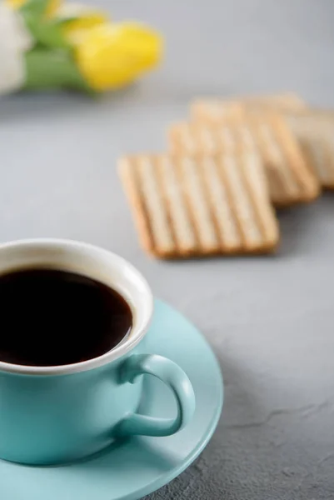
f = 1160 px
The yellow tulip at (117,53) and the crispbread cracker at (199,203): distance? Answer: 14.0 centimeters.
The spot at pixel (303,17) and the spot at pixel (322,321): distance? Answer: 36.5 centimeters.
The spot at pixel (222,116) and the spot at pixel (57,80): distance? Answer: 10.2 centimeters.
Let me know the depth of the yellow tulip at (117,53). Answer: 68.4 centimeters.
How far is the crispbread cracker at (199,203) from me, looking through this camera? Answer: 59.0 centimeters.
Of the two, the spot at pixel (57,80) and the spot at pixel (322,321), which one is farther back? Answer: The spot at pixel (57,80).
